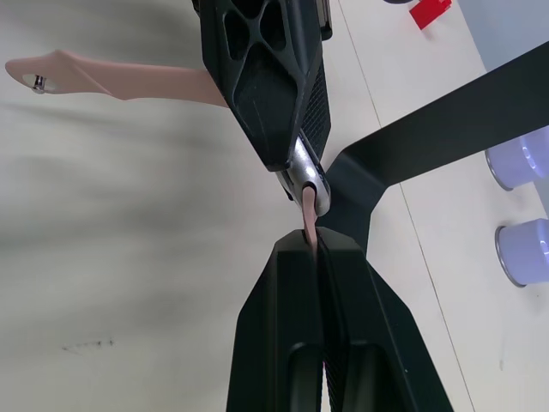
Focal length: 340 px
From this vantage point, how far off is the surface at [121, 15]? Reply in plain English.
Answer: 18.5cm from the camera.
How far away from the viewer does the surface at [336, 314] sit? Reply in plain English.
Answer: About 6.3cm.
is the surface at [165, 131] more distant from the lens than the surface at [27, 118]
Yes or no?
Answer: yes
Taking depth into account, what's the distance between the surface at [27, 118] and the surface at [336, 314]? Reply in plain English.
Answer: Around 15.0cm, point to point.
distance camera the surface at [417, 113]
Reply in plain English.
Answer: 20.2cm, roughly.
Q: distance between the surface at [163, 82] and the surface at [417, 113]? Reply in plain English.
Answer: Somewhere around 15.5cm.
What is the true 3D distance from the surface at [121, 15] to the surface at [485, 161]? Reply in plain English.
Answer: 46.3cm
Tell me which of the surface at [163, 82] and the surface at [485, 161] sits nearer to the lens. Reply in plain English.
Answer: The surface at [163, 82] sits closer.
